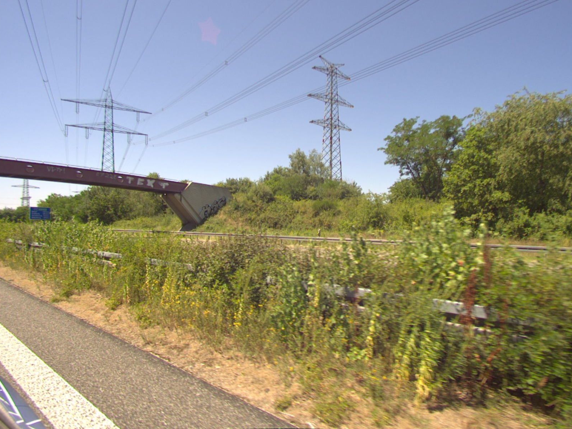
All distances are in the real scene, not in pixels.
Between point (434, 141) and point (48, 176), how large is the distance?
128 ft

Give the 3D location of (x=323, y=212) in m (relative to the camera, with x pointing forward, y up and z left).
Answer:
(39.24, 0.24, -4.09)

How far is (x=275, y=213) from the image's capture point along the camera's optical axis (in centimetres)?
4262

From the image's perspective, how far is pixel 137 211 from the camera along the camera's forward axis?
71.0 meters

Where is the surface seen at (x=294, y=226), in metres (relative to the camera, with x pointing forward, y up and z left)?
(38.87, -1.23, -0.95)

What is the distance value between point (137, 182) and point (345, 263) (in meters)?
31.7

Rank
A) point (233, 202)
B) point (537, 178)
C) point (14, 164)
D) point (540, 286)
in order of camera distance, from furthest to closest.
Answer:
1. point (233, 202)
2. point (14, 164)
3. point (537, 178)
4. point (540, 286)

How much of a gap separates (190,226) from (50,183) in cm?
1627

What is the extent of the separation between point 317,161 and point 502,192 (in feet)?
165

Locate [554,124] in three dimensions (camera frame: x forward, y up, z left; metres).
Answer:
(25.79, 6.31, -19.50)

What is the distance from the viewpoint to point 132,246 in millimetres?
7549

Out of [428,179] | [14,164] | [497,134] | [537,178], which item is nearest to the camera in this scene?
[537,178]

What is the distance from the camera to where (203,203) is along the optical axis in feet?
150

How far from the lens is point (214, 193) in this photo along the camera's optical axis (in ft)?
154

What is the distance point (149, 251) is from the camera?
6.94 meters

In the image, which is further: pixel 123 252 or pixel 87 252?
pixel 87 252

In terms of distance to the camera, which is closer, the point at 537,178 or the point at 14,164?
the point at 537,178

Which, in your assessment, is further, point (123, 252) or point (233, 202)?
point (233, 202)

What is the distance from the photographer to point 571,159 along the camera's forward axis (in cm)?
2479

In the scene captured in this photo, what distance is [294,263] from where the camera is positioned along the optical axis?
13957mm

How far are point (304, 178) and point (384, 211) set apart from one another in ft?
134

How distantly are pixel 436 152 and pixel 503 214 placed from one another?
17520 millimetres

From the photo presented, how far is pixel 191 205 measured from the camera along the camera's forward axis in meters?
44.5
